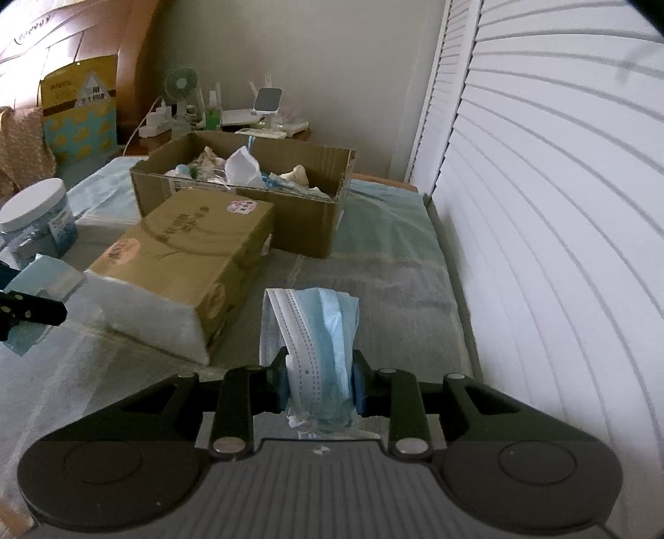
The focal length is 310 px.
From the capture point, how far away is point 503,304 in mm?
213

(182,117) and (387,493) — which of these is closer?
(387,493)

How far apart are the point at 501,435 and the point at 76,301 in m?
0.30

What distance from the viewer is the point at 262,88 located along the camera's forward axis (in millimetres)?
668

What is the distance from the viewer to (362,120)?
0.86 m

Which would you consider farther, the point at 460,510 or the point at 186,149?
the point at 186,149

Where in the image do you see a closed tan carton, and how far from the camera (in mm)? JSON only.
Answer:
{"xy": [182, 253], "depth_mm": 184}

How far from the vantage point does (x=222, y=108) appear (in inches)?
34.33

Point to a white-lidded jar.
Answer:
(35, 224)

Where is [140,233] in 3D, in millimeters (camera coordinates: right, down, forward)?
(-131, -38, 195)

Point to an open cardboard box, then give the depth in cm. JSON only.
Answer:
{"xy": [307, 219], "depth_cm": 26.4}

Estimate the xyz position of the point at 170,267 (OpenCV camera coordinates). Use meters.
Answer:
(-0.092, -0.011, 0.174)

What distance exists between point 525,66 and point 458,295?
242 mm

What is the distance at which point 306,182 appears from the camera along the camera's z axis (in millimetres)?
358

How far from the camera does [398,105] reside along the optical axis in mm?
807

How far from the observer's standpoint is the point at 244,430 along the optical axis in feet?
0.20

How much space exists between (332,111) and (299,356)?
93.2 centimetres

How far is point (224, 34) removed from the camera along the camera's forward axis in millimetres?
701

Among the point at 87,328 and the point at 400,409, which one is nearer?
the point at 400,409

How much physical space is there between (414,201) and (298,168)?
0.581ft
